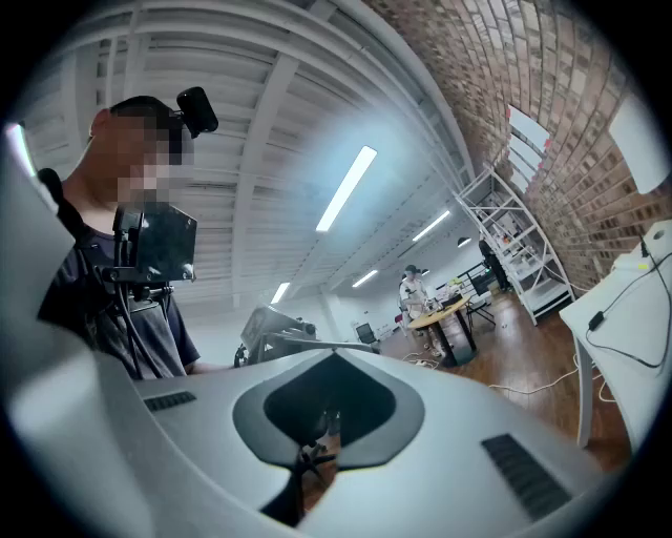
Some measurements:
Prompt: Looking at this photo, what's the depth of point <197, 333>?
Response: approx. 3.0 m

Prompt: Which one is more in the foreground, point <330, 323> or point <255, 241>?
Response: point <255, 241>

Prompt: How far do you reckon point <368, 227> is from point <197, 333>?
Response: approx. 4.8 m

